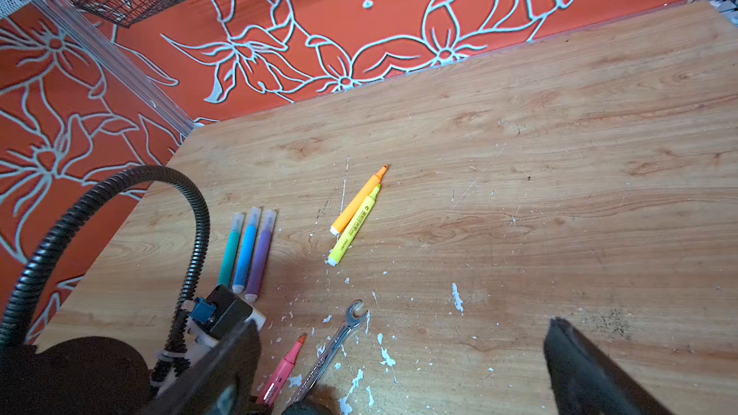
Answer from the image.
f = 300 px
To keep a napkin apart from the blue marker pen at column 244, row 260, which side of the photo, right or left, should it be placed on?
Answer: Right
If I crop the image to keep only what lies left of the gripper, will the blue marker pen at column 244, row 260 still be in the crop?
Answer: Yes
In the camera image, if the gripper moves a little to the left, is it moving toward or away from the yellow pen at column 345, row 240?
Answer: Toward
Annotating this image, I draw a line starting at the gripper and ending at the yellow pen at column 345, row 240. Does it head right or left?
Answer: Left
